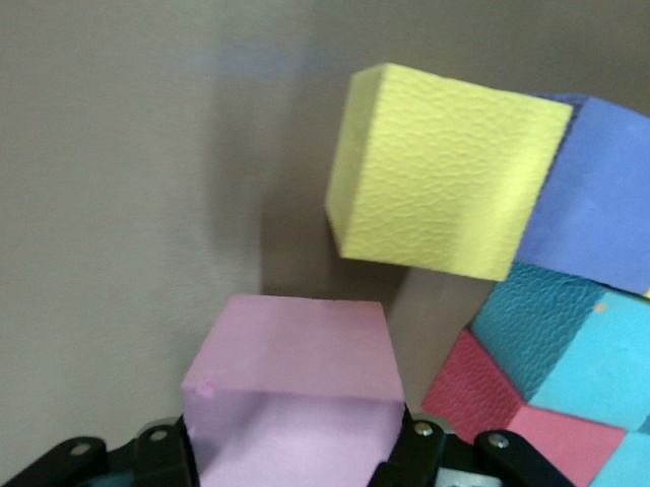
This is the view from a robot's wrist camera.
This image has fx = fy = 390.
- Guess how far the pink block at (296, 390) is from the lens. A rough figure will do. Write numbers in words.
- Ten centimetres.
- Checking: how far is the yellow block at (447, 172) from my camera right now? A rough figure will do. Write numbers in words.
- Twelve centimetres.
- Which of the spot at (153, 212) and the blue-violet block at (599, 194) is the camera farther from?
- The spot at (153, 212).
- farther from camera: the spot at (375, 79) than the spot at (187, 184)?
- No.
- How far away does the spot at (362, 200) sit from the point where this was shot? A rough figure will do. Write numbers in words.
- Twelve centimetres.
